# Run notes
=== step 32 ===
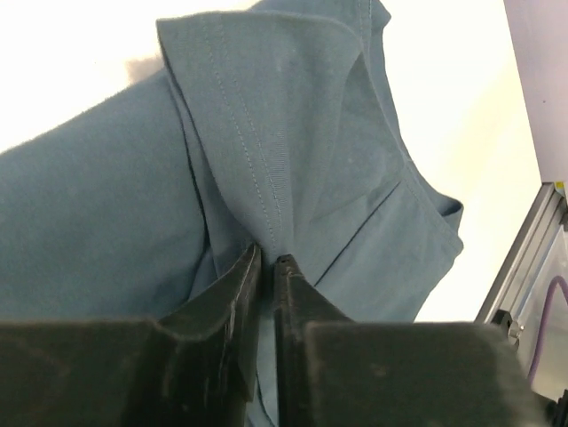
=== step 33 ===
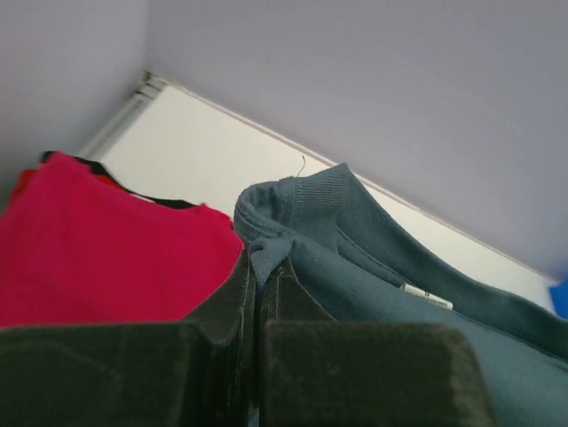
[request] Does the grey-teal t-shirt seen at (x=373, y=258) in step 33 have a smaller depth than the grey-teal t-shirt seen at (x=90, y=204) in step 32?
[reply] nope
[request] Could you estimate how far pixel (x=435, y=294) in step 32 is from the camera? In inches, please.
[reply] approx. 11.6 inches
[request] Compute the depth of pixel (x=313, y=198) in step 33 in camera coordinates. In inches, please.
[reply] approx. 6.0 inches
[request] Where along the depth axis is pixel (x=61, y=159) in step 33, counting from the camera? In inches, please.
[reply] approx. 14.7 inches
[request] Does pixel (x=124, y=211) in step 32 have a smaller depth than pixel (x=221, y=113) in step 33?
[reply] yep
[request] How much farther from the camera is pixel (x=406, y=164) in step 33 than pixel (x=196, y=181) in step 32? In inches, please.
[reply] 20.8 inches
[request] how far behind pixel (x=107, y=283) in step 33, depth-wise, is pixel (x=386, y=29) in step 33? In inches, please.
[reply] approx. 6.3 inches
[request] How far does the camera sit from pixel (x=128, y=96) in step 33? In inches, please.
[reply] approx. 25.2 inches
